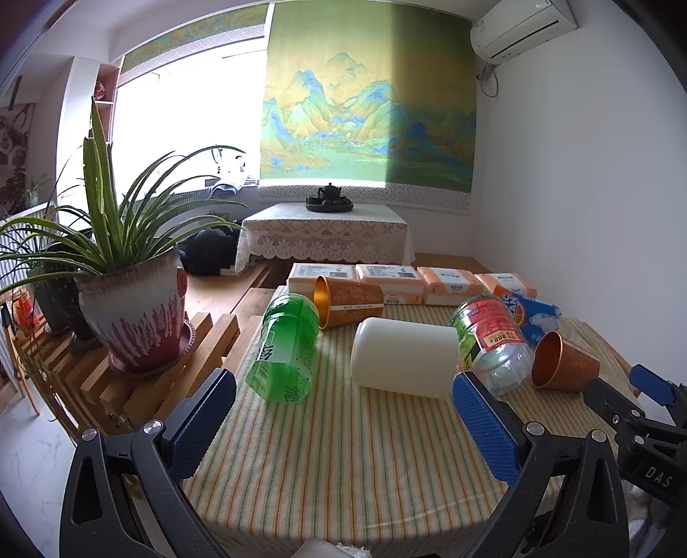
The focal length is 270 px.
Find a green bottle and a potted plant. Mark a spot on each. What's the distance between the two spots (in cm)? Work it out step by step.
Green bottle: at (286, 348), depth ≈ 23.6 cm
Potted plant: at (133, 308), depth ≈ 21.9 cm
Difference in the image plane ≈ 17.8 cm
Depth difference = 23.6 - 21.9 = 1.7 cm
Total distance = √(difference in the image plane² + depth difference²) = √(17.8² + 1.7²) = 17.9 cm
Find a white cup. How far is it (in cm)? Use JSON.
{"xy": [404, 359], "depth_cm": 23.3}
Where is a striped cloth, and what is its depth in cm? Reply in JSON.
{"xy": [344, 451], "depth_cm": 19.9}
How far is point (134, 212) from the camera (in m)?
0.242
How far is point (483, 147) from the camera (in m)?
1.499
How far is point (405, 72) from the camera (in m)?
1.287
